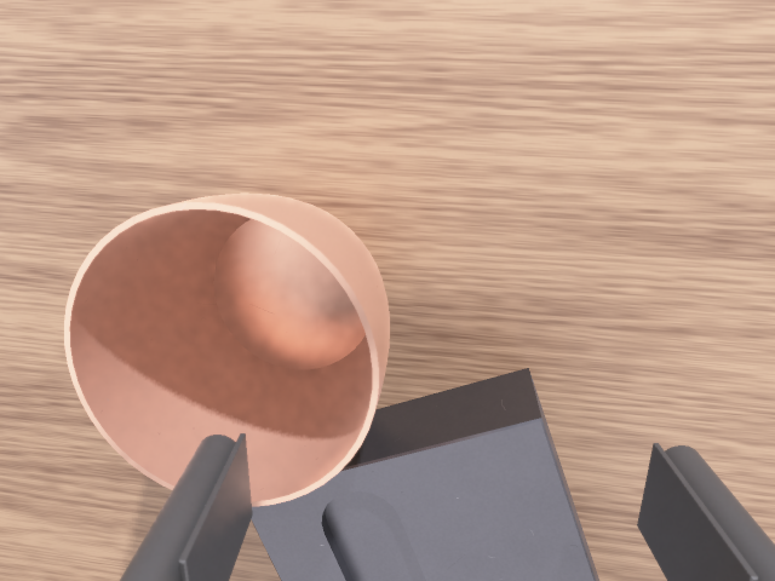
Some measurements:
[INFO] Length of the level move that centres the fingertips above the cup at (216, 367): 5 cm
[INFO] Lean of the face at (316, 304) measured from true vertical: 90 degrees
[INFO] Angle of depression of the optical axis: 72 degrees
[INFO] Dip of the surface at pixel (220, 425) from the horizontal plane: 83 degrees
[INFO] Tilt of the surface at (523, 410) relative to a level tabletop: 90 degrees
